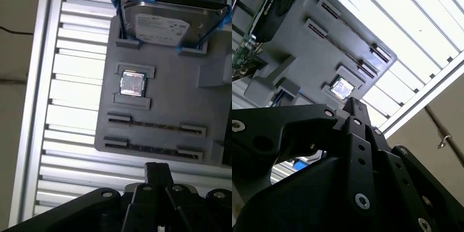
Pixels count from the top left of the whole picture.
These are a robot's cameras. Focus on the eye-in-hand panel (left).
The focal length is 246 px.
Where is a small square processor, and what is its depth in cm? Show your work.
Location: (131, 83)
Opposite edges: (121, 82), (145, 85)
Apparent size = sqrt((145 - 121)^2 + (85 - 82)^2) = 24 px
Actual size ≈ 3.5 cm
Distance = focal length * actual size / apparent size = 246 * 3.5 / 24 = 35.9 cm
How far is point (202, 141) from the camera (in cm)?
37.0
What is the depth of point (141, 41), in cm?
35.7
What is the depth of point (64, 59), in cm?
37.5
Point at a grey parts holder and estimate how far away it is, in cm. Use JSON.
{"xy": [213, 99], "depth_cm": 36.9}
